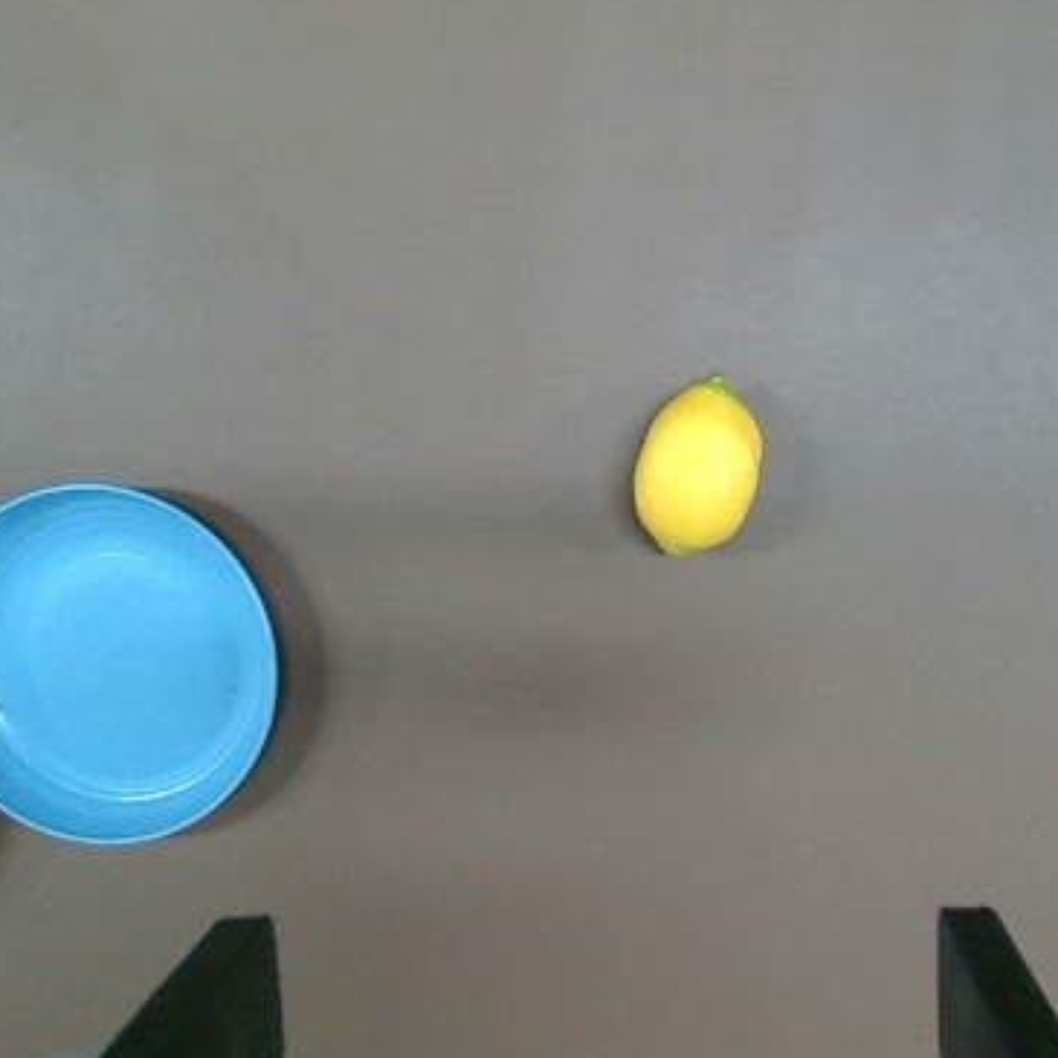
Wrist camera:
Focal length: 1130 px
Question: is the lemon over 0.1 m wide
Answer: No

Question: how far away is the lemon from the camera in this shot
In meters, please.
Answer: 0.540 m

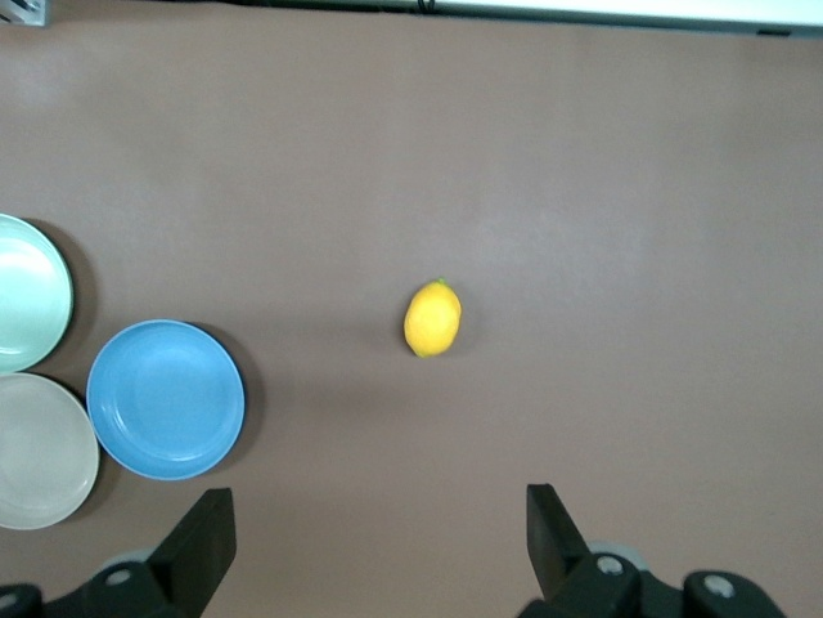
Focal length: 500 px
Question: is the medium-blue round plate over 0.37 m wide
Answer: No

Question: how far away is the small oval yellow lemon from the camera in this shot
In meters, please.
Answer: 0.545 m

